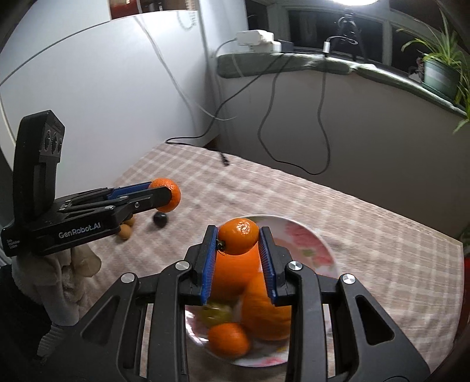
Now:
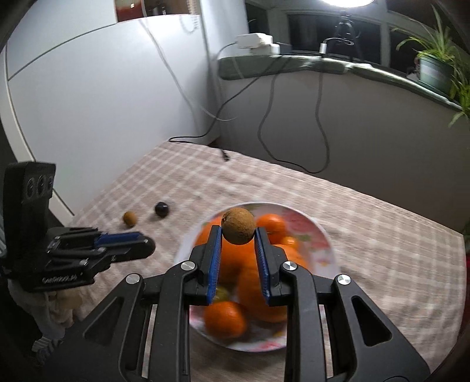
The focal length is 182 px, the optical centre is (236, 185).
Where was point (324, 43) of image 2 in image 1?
[327, 42]
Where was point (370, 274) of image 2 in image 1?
[371, 286]
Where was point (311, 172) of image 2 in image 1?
[312, 174]
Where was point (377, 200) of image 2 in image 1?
[380, 209]
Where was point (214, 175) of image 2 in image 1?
[213, 181]
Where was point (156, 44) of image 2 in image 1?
[152, 41]
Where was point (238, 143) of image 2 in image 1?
[237, 143]
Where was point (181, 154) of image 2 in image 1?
[179, 157]
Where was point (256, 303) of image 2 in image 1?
[259, 325]
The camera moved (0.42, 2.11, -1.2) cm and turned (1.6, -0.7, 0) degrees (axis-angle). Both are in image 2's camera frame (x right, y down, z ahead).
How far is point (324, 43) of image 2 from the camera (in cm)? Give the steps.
Same point in image 1: (327, 42)
Lens distortion: too large to triangulate
Depth ≈ 35.5 cm
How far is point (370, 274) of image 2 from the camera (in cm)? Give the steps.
Same point in image 1: (371, 286)
Lens distortion: too large to triangulate
Depth ≈ 16.1 cm
